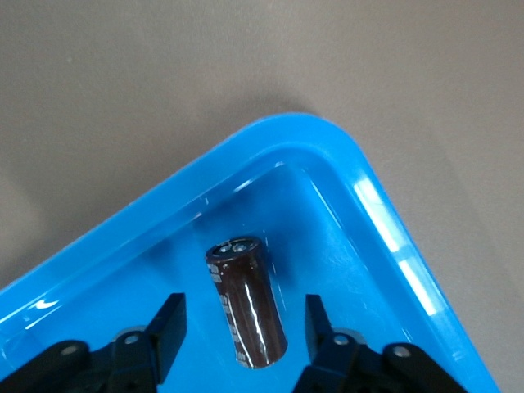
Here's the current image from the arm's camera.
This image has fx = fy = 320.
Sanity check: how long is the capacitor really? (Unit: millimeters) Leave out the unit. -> 66
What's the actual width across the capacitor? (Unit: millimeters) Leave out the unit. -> 25
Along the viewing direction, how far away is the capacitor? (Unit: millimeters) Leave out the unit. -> 152
